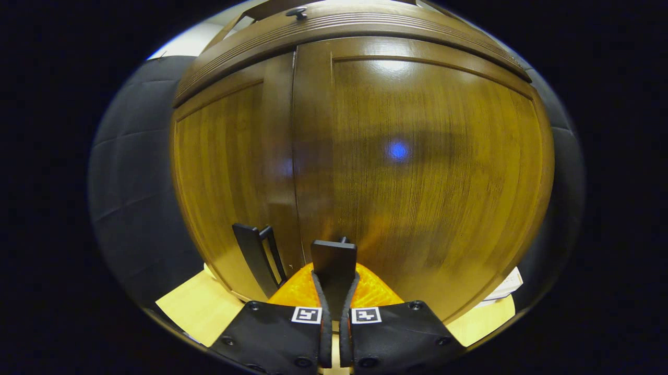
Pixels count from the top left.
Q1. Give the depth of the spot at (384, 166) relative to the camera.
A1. Roughly 10.7 centimeters.

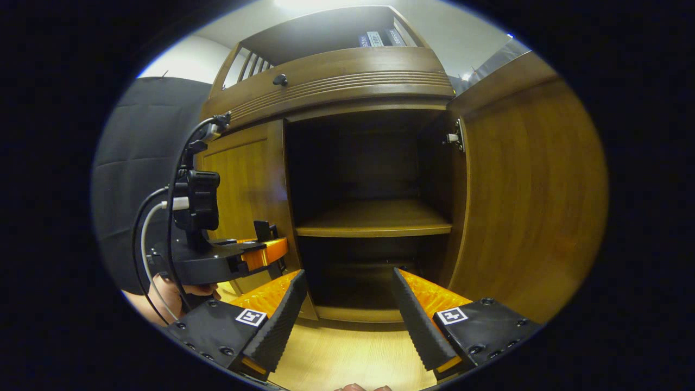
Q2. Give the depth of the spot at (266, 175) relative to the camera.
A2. Roughly 27.2 centimeters.

